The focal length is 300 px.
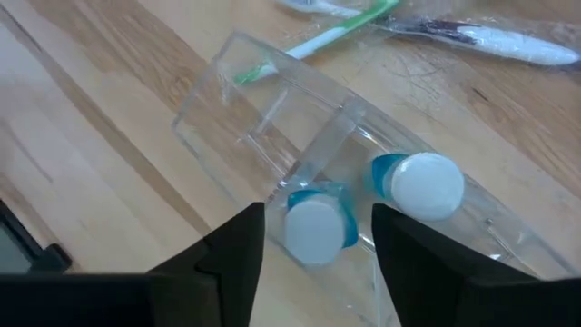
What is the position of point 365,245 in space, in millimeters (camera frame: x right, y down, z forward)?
(49, 52, 192)

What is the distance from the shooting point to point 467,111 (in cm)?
17.2

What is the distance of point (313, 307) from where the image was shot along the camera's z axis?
20.4 cm

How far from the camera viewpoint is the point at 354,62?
0.187 metres

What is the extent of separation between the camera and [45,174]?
0.858 feet

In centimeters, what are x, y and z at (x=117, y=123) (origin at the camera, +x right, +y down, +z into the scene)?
(-14.0, -3.4, 23.8)

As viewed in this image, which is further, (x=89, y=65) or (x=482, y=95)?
(x=89, y=65)

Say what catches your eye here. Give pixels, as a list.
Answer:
- small clear plastic container (300, 155)

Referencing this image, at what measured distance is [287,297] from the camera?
209 millimetres

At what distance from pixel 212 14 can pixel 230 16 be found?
14 millimetres

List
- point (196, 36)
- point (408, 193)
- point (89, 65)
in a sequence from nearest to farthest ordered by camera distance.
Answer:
1. point (408, 193)
2. point (196, 36)
3. point (89, 65)

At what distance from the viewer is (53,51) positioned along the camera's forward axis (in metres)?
0.251

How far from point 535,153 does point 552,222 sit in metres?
0.040

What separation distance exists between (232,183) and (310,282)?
88 mm

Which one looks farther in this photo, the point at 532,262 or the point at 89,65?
the point at 89,65

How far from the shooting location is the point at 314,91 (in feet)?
0.639

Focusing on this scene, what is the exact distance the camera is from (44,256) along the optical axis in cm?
25.9
